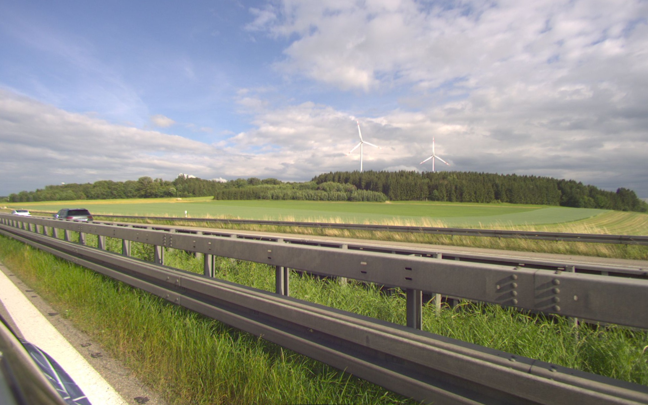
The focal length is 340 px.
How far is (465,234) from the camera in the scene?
15.0 m

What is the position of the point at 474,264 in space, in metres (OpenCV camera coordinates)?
(4.47, 1.77, 9.69)

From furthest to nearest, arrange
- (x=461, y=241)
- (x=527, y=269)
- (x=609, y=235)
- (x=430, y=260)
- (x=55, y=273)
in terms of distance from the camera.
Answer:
(x=461, y=241)
(x=609, y=235)
(x=430, y=260)
(x=527, y=269)
(x=55, y=273)

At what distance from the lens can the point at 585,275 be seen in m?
7.78

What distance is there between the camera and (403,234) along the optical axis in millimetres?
17023

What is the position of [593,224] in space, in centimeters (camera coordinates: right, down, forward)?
(1045, 85, 1281)

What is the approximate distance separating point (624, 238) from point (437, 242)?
21.1ft

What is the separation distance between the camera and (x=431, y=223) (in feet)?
53.9

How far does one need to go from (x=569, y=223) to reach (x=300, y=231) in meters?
13.8

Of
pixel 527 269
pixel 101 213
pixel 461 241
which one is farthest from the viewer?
pixel 101 213

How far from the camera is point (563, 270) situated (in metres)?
8.77

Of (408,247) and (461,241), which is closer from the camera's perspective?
(408,247)

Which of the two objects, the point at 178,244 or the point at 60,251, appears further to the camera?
the point at 178,244

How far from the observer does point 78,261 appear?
594 cm

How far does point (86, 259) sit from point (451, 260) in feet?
30.7

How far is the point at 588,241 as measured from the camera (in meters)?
12.1

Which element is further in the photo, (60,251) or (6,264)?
(6,264)

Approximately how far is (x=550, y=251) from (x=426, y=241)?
4.91 m

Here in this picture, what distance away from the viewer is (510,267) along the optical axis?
9115 mm

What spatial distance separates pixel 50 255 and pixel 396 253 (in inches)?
389

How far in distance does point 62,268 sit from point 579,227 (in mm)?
16231

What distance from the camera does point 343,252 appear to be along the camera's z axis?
12521 millimetres

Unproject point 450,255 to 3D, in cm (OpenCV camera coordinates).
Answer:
(443, 179, 1132)
